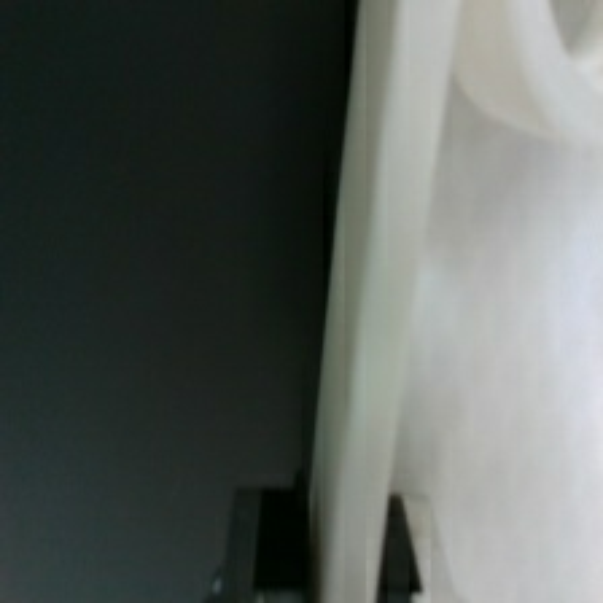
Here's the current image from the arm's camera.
### Find the distance between the spot at pixel x=55, y=300 and the camera. Answer in millimeters.
115 mm

### How far does the spot at pixel x=173, y=246 lie from the point of view of this shot, in millimeters?
111 mm

### Tell me the distance from the viewpoint to the spot at pixel x=300, y=47. Answer in millimeters.
103 mm

### depth of the spot at pixel x=20, y=238
Answer in millimeters.
113 mm

### Find the distance between the spot at pixel x=55, y=300 and the spot at pixel x=6, y=364. Answer in millimeters.
19 mm

### Less than 90 mm from the camera: is that where the spot at pixel x=109, y=464 is? Reply YES or NO.
NO

### Could you estimate how far the spot at pixel x=87, y=477 is from the camera, in millimeters?
122 mm

### What is the depth value of the spot at pixel x=6, y=364, in millimeters?
118 mm

